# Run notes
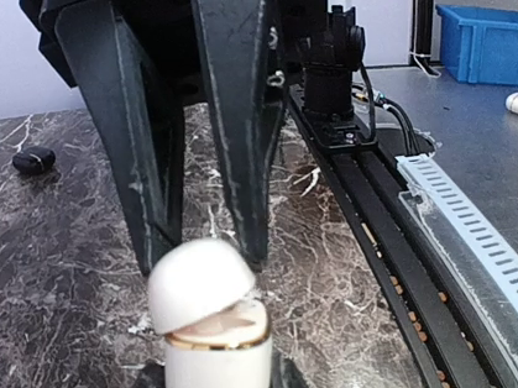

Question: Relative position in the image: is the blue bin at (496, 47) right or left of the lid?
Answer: right

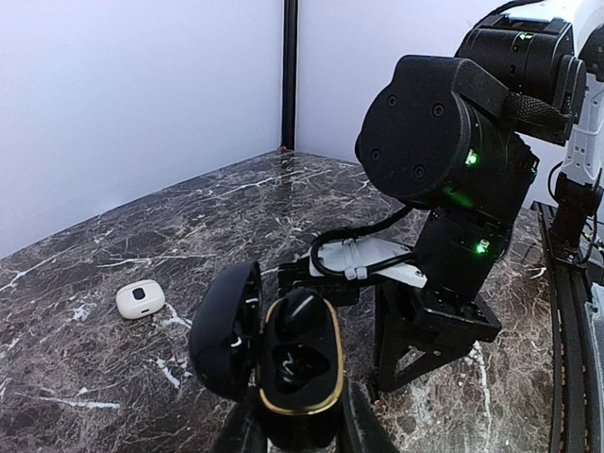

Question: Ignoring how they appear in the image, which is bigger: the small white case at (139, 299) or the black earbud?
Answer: small white case

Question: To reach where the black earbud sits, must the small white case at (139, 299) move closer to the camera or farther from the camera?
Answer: closer

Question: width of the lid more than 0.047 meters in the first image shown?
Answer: no

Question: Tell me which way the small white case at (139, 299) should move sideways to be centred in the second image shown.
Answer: right

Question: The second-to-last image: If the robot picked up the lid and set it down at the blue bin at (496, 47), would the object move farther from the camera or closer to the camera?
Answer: farther

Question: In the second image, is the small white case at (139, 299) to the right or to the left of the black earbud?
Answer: left

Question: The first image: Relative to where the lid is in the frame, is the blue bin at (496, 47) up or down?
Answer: up

